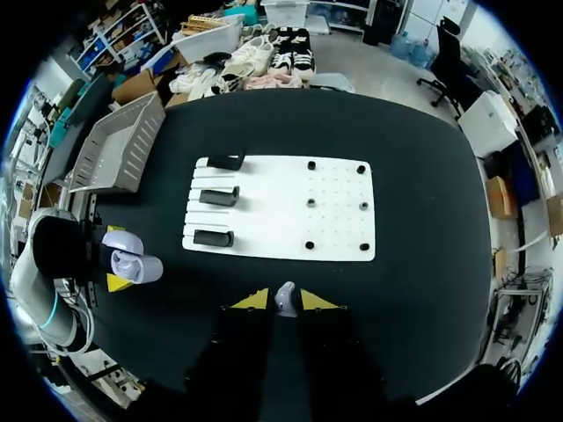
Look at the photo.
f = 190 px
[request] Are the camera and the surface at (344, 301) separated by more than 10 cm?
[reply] yes
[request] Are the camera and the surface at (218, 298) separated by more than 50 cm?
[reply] no
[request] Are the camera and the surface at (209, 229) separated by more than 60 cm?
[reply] no
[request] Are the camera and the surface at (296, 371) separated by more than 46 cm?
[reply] no
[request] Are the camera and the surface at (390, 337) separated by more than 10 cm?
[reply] yes
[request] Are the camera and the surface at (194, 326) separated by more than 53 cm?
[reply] no
